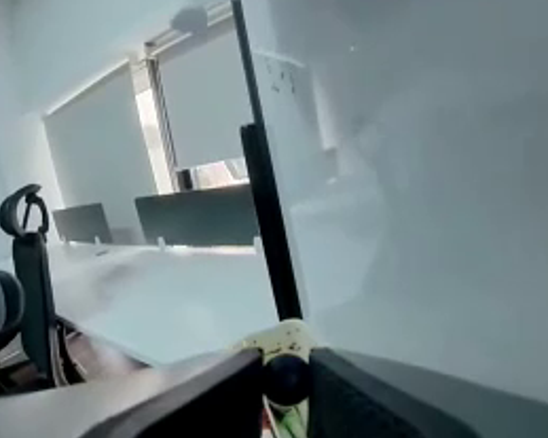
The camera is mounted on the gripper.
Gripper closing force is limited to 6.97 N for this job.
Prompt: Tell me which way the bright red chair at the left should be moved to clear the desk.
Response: The chair at the left is black, not red.

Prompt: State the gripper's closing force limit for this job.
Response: 6.97 N

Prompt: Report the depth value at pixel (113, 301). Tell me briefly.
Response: Estimated at 95.9 centimetres.

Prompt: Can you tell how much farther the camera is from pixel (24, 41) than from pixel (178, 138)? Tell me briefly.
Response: About 25.5 centimetres further away.

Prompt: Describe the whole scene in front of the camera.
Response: The view is tilted and shows an office-like room with a long pale desk, dark divider panels and windows with blinds. A large glossy pale panel with a dark edge fills the right side, and a black chair stands at the left. Dark gripper fingers reach in from the bottom, near a small pale yellow item.

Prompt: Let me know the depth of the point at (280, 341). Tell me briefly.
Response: Somewhere near 26.8 centimetres.

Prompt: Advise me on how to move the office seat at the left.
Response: Hold its backrest and push it slowly.

